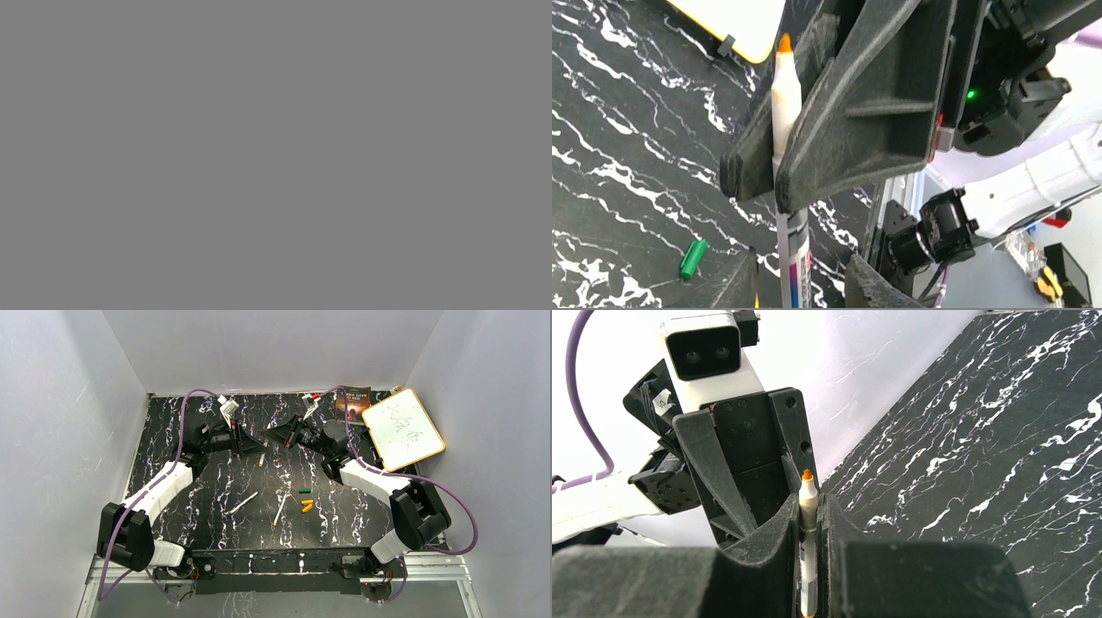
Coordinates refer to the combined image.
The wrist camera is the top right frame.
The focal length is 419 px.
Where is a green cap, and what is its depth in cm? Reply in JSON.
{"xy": [694, 259], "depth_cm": 40.3}
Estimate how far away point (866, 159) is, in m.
0.147
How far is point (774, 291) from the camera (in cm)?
46.0
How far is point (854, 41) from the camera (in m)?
0.123
